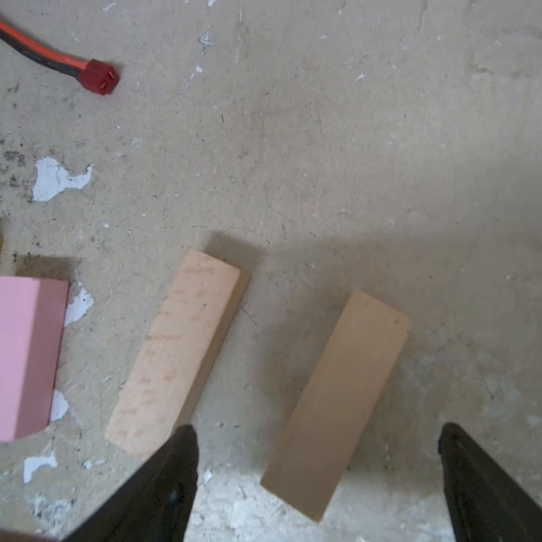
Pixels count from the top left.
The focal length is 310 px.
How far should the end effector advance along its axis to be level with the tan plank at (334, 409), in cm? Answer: about 1.7 cm
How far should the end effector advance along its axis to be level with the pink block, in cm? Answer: about 3.5 cm
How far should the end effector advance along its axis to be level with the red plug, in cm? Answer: about 10.5 cm
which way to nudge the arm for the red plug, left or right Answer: left
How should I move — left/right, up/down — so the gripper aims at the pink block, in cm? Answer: 12.3 cm to the left and 0.2 cm up
